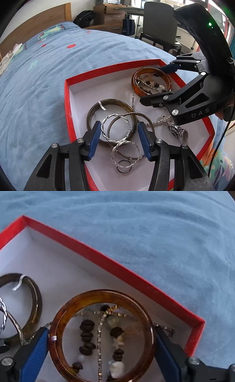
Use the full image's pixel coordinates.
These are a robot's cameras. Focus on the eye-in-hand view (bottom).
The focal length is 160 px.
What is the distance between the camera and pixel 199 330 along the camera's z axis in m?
0.099

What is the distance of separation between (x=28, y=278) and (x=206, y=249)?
0.680 feet

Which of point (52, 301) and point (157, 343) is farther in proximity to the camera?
point (52, 301)

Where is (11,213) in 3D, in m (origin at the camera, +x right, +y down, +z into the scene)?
(-0.157, -0.111, 0.185)

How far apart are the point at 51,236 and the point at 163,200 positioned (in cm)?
18.8

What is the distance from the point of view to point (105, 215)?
0.196 meters

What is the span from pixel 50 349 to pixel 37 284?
7.0 centimetres

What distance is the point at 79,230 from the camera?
0.179m

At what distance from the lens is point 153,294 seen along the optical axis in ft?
0.383

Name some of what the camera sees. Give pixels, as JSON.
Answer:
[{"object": "amber bangle", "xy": [102, 343]}]

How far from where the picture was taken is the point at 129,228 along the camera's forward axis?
185mm

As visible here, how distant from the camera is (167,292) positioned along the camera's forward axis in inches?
5.72

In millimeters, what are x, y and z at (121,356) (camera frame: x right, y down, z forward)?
(4, 51, 110)

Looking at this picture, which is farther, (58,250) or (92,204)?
(92,204)

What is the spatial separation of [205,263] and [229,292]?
4.4 cm

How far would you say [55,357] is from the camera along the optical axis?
98 mm

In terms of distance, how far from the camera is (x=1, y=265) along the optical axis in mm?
149

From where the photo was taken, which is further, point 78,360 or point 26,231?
point 26,231
